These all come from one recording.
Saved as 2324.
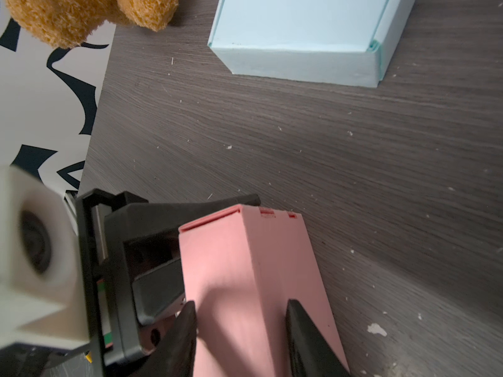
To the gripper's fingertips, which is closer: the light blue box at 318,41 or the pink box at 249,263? pink box
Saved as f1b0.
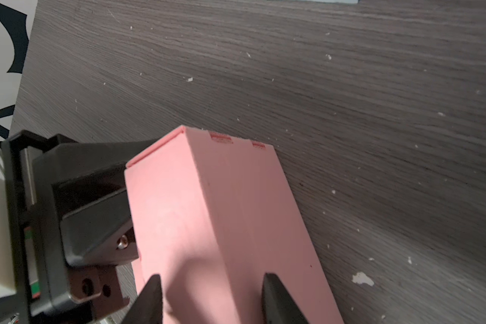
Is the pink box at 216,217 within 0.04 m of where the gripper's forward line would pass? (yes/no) Yes
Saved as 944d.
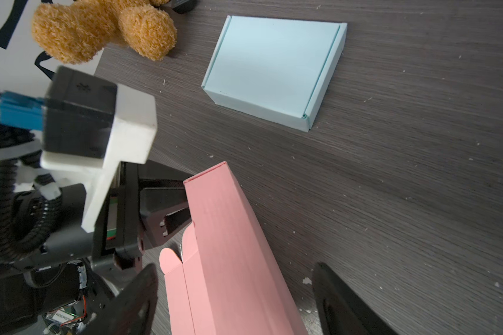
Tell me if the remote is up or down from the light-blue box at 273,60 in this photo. up
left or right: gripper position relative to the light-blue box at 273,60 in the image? left
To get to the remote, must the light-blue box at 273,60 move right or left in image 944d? left
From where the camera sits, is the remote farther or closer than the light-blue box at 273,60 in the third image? farther
